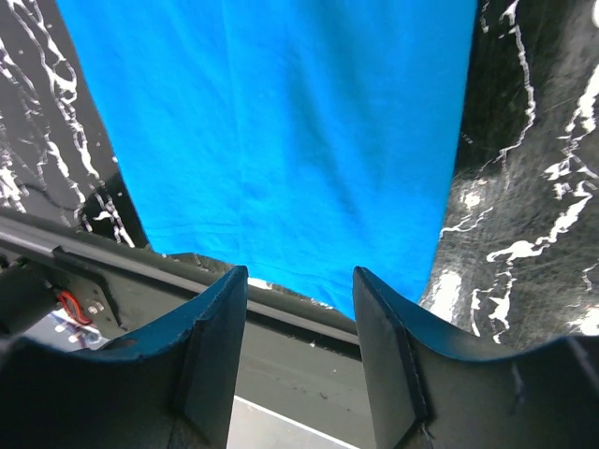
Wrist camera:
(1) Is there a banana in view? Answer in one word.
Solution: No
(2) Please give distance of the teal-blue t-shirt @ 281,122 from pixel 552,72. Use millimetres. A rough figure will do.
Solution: 111
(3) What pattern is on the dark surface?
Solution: It has white, marble-like veins.
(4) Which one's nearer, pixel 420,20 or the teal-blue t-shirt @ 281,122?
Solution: pixel 420,20
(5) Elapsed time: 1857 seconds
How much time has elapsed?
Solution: 1857 seconds
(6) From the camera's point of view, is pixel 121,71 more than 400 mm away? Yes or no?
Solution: No
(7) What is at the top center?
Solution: blue fabric
